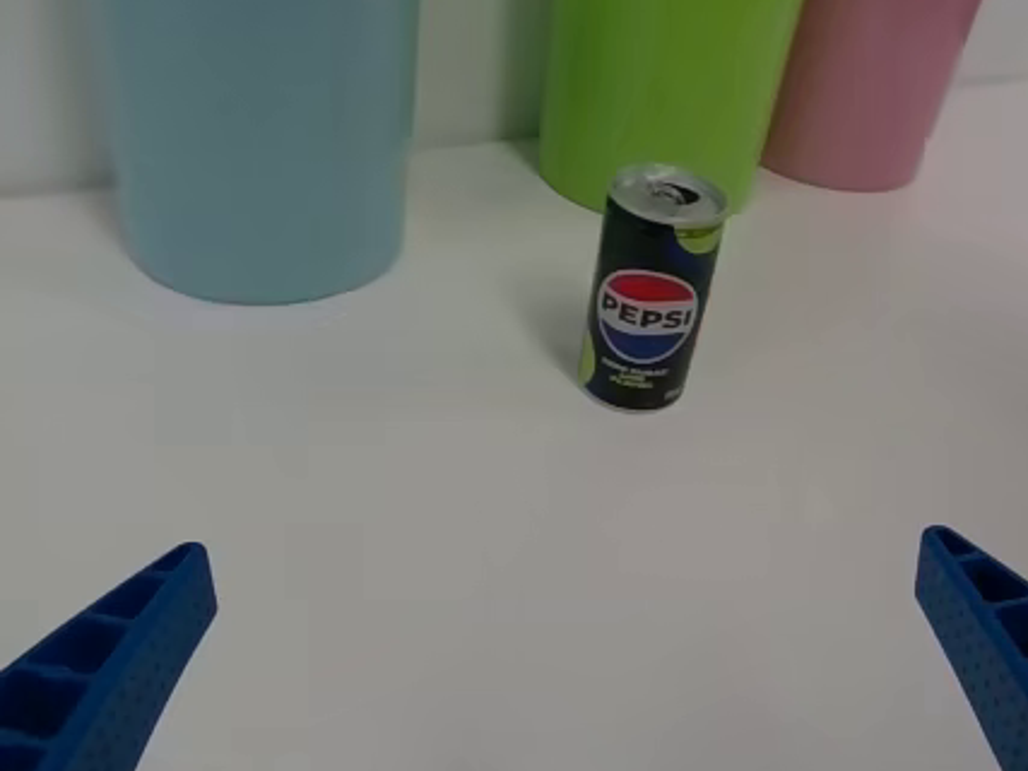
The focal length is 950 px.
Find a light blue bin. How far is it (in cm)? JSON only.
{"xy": [249, 32], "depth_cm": 40.5}
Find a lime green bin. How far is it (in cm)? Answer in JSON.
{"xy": [677, 6], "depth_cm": 53.2}
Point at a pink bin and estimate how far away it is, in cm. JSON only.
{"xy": [889, 6], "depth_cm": 61.8}
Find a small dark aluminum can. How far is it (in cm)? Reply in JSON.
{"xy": [653, 287], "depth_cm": 40.4}
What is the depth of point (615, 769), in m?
0.28
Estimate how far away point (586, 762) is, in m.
0.28
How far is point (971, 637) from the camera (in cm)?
13.0
